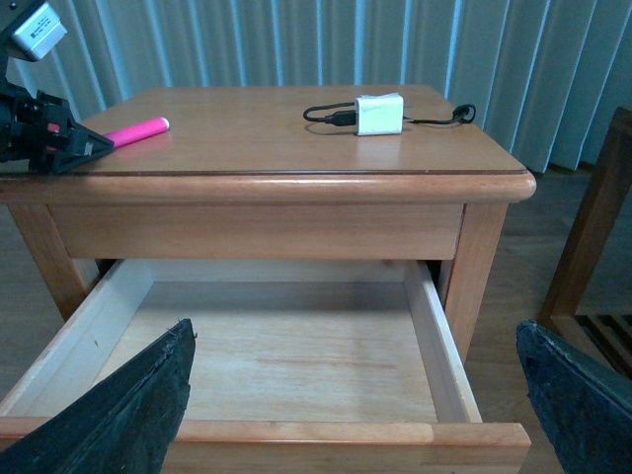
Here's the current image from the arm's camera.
In the wrist view, the vertical jog that puts the tool tip in line with the drawer located at [328, 370] is 243 mm down.
The lateral offset of the white charger block from the gripper fingertips is 55 mm right.
Measured against the claw, the pink marker lies left.
Along where the gripper points, the separation between its tips and the drawer located at [328, 370] is 204 mm.
